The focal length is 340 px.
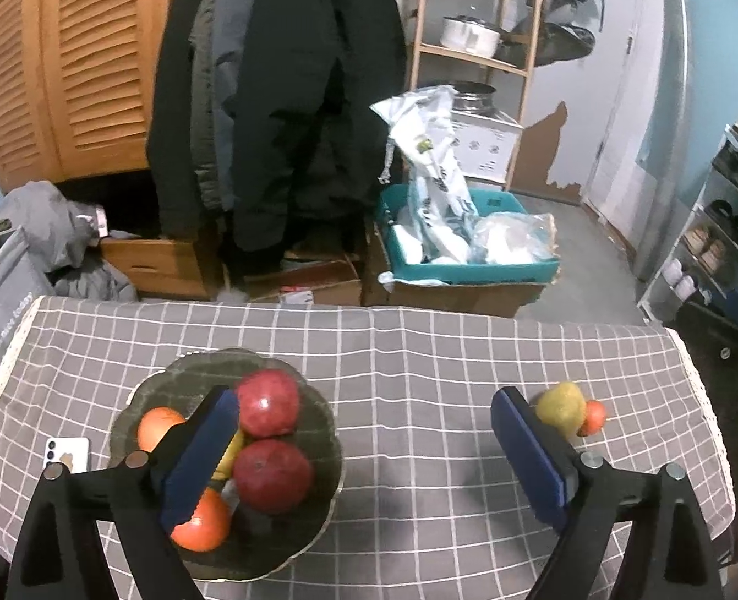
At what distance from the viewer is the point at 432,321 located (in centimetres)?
43.5

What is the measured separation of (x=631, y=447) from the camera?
1.092 feet

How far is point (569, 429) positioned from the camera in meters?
0.304

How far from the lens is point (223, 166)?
523mm

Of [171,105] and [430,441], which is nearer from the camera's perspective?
[430,441]

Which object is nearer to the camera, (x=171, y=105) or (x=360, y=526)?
(x=360, y=526)

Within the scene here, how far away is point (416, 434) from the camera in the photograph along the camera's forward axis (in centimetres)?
32.5

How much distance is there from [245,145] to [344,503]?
0.514 m

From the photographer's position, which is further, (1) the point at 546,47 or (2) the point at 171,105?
(1) the point at 546,47

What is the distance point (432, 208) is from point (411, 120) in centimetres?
17.7

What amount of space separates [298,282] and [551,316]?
0.831 metres

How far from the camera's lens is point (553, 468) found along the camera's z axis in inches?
2.62

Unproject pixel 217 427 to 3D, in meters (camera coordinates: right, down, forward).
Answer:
(-0.046, 0.039, 0.090)

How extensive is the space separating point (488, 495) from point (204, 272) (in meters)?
0.824

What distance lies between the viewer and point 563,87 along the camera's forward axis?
1.241m

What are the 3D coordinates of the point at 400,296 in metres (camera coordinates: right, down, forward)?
(0.058, -0.005, 0.614)

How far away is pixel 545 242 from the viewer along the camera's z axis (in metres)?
0.598

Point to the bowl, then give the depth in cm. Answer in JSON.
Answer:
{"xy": [311, 523], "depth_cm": 23.8}
